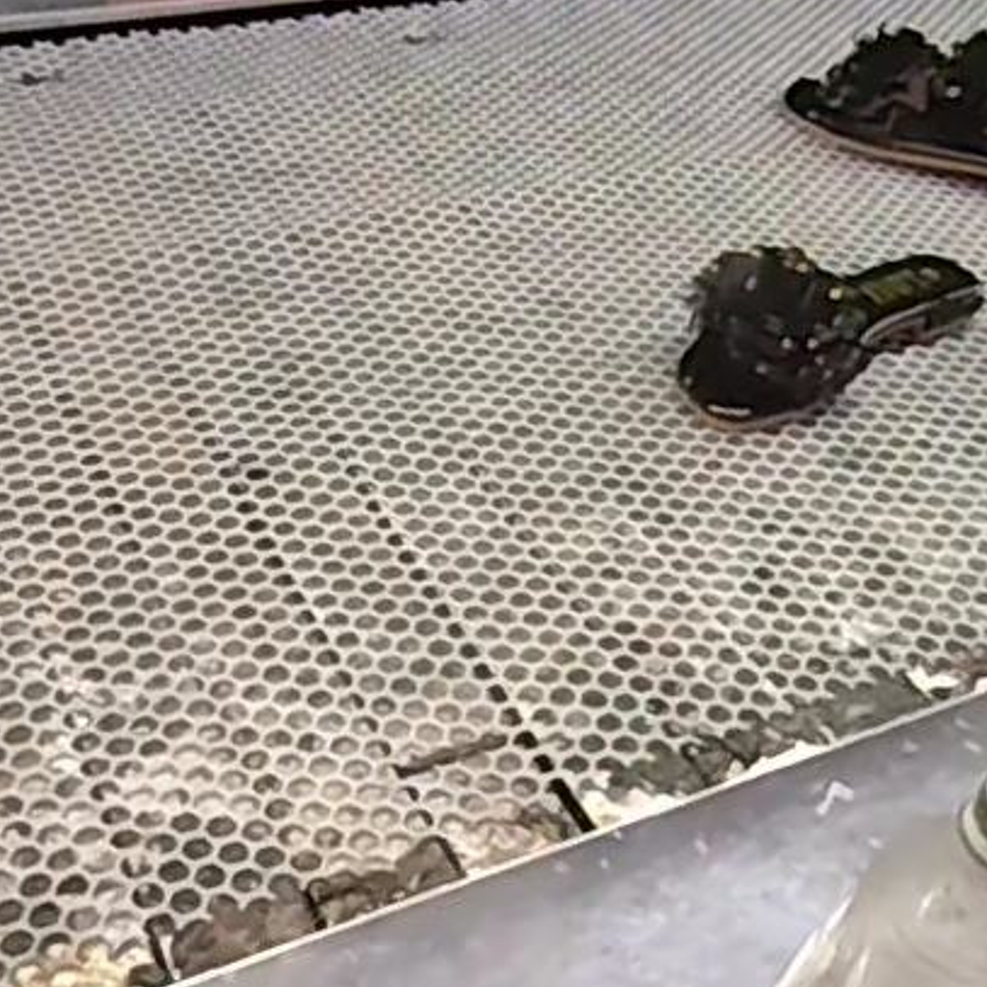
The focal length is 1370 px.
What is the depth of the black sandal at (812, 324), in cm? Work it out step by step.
Opposite edges: (691, 295), (979, 312)
True size: about 18.4 cm
Size in the image = sqrt((979 - 691)^2 + (312 - 295)^2) = 289 px
Depth = focal length * true size / size in the image = 1370 * 18.4 / 289 = 87.2 cm
